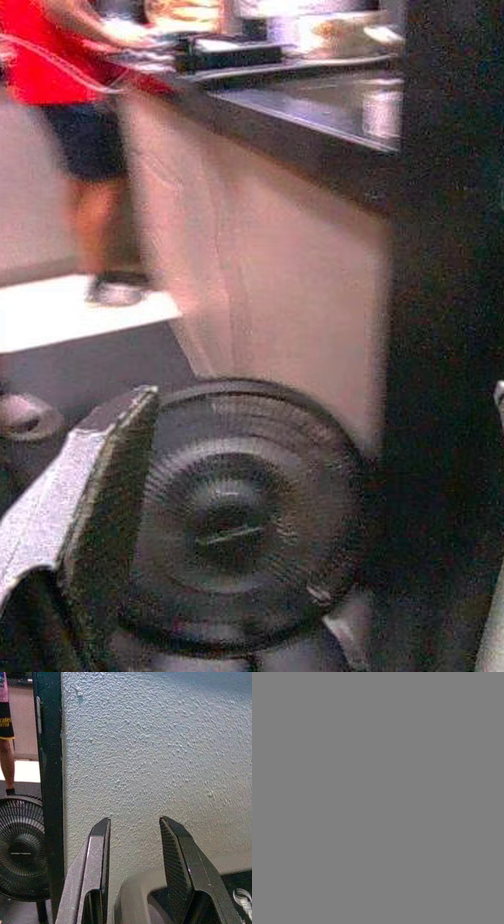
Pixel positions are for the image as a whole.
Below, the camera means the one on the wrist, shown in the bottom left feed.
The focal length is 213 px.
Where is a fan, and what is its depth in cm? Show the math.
Location: (9, 848)
Opposite edges: (1, 798), (10, 896)
Size in pixels = √((10 − 1)² + (896 − 798)²) = 98 px
Physical size ≈ 29.5 cm
Distance = focal length × physical size ÷ size in pixels = 213 × 29.5 ÷ 98 = 64.1 cm
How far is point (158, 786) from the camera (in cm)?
25.3
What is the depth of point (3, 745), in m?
1.345
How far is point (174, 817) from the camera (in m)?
0.278
